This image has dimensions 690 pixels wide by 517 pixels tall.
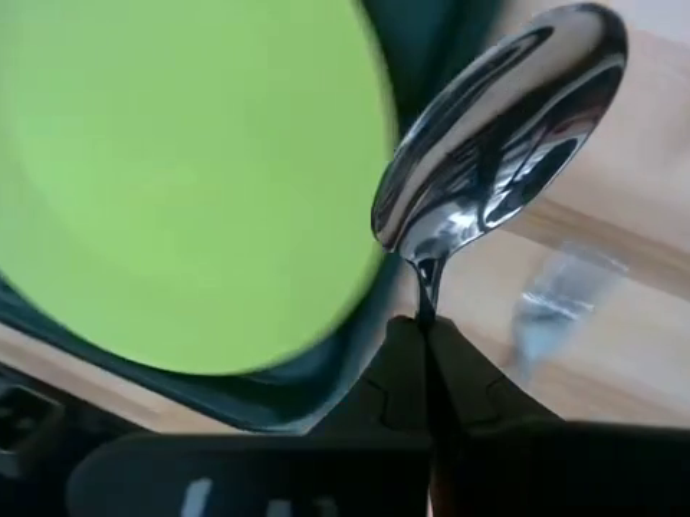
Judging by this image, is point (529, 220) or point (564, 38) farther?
point (529, 220)

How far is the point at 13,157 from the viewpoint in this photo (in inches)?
10.11

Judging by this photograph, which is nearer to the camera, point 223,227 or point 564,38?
point 564,38

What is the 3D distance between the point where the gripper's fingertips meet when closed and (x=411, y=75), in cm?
11.8

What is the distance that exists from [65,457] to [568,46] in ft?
1.285

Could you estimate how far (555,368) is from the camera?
9.18 inches

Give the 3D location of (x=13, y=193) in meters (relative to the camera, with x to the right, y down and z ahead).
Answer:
(-0.186, -0.037, 0.264)

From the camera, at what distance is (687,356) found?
212 millimetres

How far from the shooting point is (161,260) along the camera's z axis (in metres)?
0.262

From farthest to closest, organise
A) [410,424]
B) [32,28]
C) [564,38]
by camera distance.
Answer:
[32,28] → [564,38] → [410,424]

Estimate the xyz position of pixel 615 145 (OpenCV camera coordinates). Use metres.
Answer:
(0.110, -0.046, 0.183)

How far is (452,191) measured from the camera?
9.7 centimetres

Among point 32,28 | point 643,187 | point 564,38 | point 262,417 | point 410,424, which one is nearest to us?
point 410,424

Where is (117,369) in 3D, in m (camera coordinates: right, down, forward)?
(-0.155, 0.076, 0.318)

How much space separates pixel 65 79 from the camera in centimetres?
23.1

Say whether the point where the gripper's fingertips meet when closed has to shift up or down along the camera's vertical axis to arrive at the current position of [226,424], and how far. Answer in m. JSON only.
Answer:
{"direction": "down", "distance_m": 0.094}

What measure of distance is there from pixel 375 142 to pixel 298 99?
40mm

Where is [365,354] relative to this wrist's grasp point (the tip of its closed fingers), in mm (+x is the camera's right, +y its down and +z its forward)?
(-3, 32, 136)

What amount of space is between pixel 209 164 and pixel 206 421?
189 mm

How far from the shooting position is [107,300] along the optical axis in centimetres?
27.9

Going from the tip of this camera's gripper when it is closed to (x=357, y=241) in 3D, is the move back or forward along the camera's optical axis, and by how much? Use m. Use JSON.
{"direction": "forward", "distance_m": 0.101}

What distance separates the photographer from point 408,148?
0.095m

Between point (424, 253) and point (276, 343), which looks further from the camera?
point (276, 343)

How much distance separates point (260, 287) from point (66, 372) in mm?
202

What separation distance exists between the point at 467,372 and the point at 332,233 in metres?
0.146

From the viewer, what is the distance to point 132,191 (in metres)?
0.249
